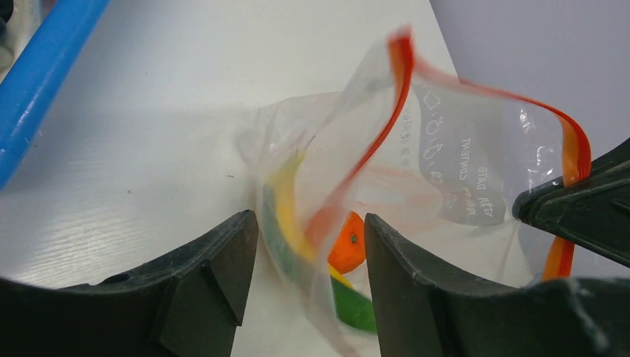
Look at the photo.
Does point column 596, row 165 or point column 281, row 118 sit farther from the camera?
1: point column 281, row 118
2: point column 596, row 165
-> 1: point column 281, row 118
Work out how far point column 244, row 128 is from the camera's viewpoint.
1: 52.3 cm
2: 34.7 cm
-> 2: 34.7 cm
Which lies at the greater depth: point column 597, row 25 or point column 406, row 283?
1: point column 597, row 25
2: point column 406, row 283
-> 1: point column 597, row 25
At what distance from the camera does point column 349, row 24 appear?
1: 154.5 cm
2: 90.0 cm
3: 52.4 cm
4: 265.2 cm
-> 3: 52.4 cm
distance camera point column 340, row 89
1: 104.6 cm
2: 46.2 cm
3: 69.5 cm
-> 2: 46.2 cm
